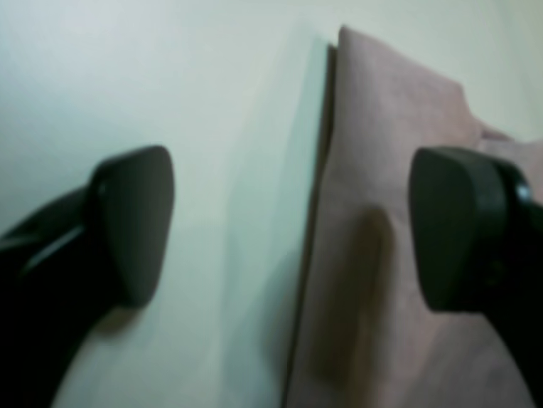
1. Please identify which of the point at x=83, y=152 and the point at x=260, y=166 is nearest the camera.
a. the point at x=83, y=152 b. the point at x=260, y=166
a.
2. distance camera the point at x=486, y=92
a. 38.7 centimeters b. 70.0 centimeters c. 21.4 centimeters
c.
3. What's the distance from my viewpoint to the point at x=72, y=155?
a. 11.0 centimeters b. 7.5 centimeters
a.
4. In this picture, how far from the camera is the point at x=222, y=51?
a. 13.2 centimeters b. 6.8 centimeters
a.
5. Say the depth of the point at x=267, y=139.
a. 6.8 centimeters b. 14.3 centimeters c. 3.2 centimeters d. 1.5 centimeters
b.
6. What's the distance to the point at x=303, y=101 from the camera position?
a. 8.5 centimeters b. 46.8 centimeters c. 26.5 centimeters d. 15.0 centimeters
d.
